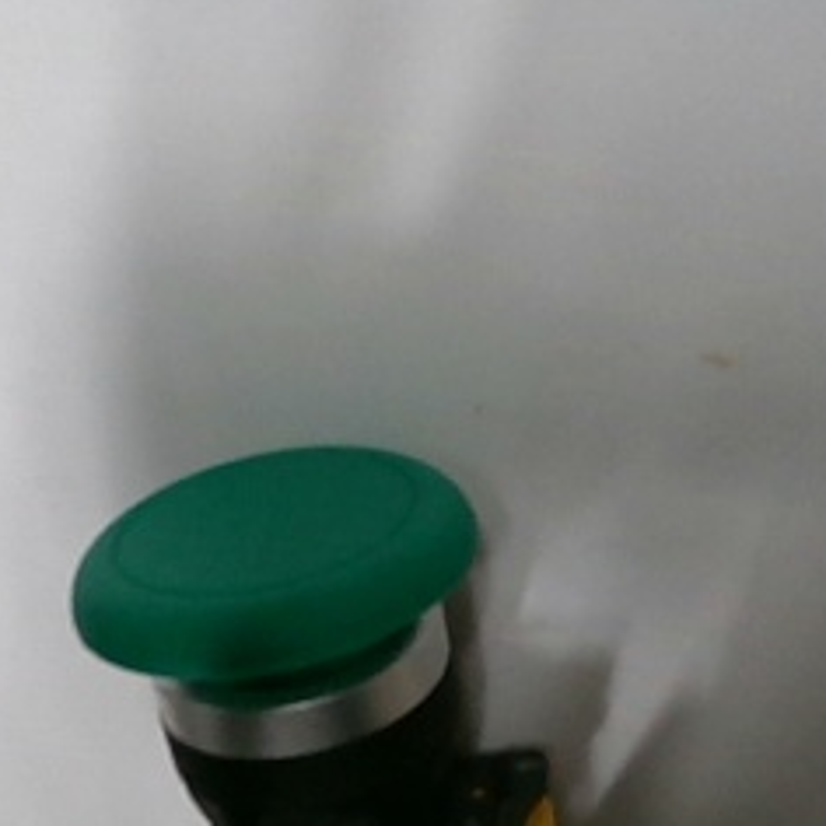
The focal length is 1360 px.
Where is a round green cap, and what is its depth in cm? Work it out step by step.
Location: (285, 565)
Edges: (75, 617), (475, 517)
Size in pixels = √((475 - 75)² + (617 - 517)²) = 412 px
Actual size ≈ 4.1 cm
Depth = focal length · actual size / size in pixels = 1360 · 4.1 / 412 = 13.5 cm
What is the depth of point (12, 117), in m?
0.15
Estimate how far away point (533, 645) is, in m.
0.16
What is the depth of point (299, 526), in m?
0.14
